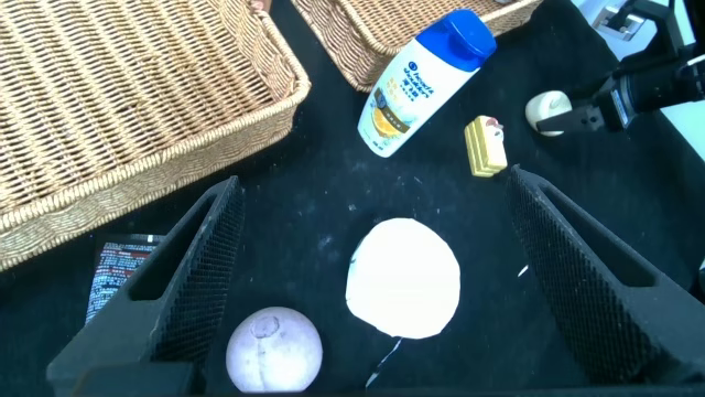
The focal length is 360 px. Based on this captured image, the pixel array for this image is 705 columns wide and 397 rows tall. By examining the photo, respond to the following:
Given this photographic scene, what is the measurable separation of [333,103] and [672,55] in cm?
35.6

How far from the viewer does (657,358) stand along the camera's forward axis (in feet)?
0.210

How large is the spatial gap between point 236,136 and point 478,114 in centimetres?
32.6

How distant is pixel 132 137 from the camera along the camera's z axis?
300 mm

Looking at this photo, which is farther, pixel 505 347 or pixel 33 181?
pixel 505 347

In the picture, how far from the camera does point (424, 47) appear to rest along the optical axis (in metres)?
0.275

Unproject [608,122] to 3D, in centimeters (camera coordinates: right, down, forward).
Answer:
(30.4, -8.5, 40.6)

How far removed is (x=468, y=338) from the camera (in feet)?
1.147

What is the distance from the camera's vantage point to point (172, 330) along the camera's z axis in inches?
2.85

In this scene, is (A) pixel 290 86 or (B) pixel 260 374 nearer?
(B) pixel 260 374

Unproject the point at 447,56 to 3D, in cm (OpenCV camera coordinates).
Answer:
(7.7, -10.5, 26.5)

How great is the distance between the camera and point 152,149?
0.992ft

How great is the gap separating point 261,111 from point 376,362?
9.21 inches

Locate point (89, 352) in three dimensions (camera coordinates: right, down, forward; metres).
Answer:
(-0.046, 0.028, 0.064)

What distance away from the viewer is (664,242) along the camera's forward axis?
503mm

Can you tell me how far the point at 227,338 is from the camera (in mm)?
279

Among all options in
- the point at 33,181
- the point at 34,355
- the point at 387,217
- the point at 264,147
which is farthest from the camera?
the point at 387,217

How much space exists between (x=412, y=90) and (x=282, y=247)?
17.7 centimetres

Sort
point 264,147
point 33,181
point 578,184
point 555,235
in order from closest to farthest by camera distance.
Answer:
1. point 555,235
2. point 33,181
3. point 264,147
4. point 578,184

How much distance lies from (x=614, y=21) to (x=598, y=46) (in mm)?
303

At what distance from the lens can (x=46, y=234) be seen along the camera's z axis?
9.40 inches

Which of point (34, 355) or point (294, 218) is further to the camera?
point (294, 218)

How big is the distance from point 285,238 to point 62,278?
0.548 feet
